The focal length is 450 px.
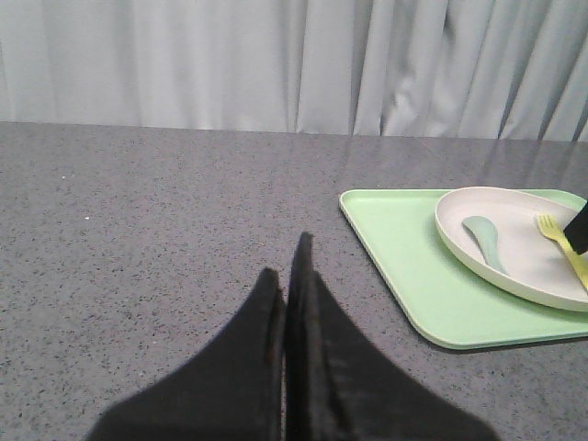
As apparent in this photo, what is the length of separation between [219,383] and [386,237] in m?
0.474

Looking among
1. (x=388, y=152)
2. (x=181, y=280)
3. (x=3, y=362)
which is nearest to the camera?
(x=3, y=362)

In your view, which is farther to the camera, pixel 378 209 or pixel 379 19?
pixel 379 19

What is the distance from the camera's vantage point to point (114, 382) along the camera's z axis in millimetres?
318

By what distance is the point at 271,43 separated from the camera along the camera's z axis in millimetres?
720

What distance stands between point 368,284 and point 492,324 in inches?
4.57

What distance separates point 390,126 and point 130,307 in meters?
0.614

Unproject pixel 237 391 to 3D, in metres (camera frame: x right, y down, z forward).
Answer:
(-0.008, 0.026, 0.062)

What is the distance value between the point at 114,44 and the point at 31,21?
0.108m

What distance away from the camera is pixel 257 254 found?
0.469 meters

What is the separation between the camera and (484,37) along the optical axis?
0.801 meters

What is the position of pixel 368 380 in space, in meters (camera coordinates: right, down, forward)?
(0.011, 0.027, 0.067)

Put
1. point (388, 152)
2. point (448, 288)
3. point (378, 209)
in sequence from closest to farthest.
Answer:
point (448, 288), point (378, 209), point (388, 152)

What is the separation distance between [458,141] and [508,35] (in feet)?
0.663

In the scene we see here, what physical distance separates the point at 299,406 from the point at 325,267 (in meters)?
0.384

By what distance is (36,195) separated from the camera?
519mm

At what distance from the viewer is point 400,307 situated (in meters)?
0.423

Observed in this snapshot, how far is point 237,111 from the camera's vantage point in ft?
2.515

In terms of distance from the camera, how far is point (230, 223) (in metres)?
0.515

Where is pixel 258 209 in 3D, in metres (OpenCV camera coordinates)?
(-0.044, 0.012, 0.550)

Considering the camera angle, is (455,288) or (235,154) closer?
(455,288)

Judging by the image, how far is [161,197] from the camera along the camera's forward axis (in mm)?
547

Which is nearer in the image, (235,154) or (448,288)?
(448,288)
